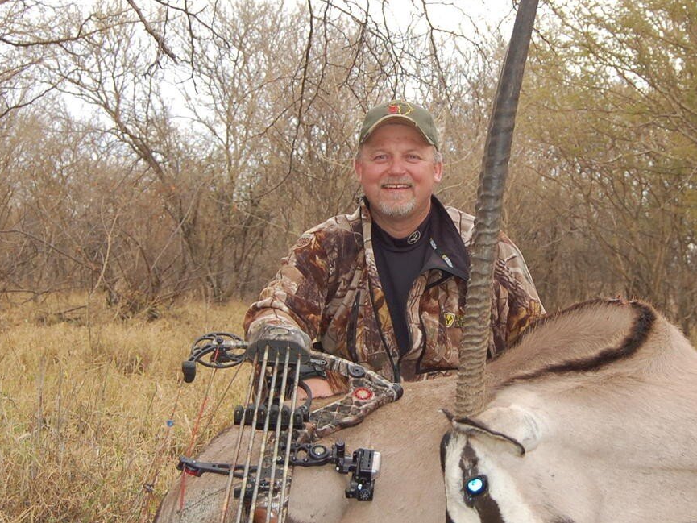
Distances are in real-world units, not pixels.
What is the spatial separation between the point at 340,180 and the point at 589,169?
3.18 meters

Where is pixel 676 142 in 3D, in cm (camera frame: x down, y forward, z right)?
(-116, 1045, 318)

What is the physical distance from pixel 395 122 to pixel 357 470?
4.78 ft

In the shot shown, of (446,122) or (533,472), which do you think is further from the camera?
(446,122)

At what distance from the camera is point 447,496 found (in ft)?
8.95

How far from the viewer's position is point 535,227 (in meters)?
16.6

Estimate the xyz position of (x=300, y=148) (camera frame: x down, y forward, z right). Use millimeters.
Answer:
(-1328, 12966, -559)

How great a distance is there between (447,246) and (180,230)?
878cm

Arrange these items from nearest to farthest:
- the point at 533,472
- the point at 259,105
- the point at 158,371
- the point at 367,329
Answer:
the point at 533,472, the point at 367,329, the point at 158,371, the point at 259,105

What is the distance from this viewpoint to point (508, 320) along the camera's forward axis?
409 cm

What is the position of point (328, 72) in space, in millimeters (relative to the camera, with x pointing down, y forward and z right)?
(-2025, 11803, -209)

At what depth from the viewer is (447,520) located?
8.85 feet

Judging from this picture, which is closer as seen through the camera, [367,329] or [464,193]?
[367,329]

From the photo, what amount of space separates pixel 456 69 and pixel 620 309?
13343mm

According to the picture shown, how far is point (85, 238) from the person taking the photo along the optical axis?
12235 millimetres

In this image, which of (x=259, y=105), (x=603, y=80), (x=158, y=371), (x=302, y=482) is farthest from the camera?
(x=259, y=105)

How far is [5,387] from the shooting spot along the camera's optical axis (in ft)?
18.8

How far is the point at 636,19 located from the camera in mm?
9062

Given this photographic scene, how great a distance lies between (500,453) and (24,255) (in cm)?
920

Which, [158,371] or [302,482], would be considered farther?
[158,371]

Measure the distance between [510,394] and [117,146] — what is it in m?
17.5

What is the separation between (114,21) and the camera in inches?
266

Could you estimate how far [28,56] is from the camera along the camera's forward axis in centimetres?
1106
